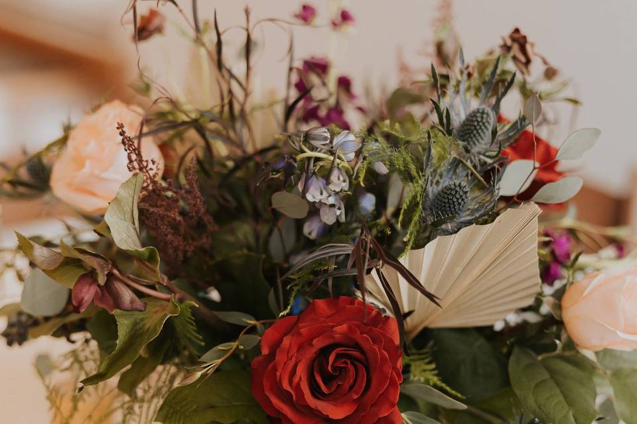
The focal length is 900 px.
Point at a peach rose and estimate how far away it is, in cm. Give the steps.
Pixel: (98, 158)
Edge pixels: (68, 202), (135, 106)
Size in the image = sqrt((135 - 68)^2 + (202 - 106)^2) = 117 px
Actual size ≈ 6.2 cm
Distance = focal length * actual size / size in the image = 900 * 6.2 / 117 = 47.7 cm
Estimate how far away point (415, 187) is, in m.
0.417
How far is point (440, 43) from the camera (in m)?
0.578
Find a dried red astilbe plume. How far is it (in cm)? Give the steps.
Pixel: (169, 209)
Edge pixels: (120, 124), (193, 251)
Size in the image = sqrt((193 - 120)^2 + (251 - 124)^2) = 146 px
Actual size ≈ 7.3 cm
Distance = focal length * actual size / size in the image = 900 * 7.3 / 146 = 45.0 cm
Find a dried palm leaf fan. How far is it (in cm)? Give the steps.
Pixel: (469, 273)
Edge pixels: (388, 309), (537, 244)
Size in the image = sqrt((537 - 388)^2 + (309 - 244)^2) = 163 px
Actual size ≈ 7.9 cm
Distance = focal length * actual size / size in the image = 900 * 7.9 / 163 = 43.6 cm
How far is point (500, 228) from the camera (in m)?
0.416
